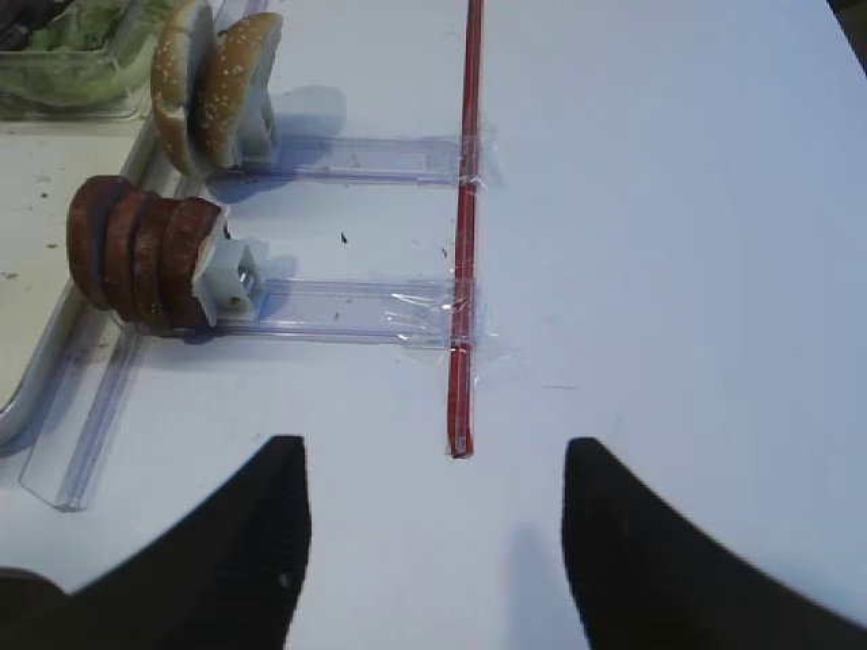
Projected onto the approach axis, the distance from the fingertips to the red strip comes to 20 centimetres.
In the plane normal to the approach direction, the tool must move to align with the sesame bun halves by 11 centimetres to the left and 6 centimetres up.
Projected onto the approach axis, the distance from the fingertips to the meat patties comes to 18 centimetres.
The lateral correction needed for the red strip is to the right.
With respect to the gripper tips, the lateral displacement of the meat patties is 13 centimetres to the left.
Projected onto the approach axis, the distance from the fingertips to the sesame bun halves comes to 25 centimetres.
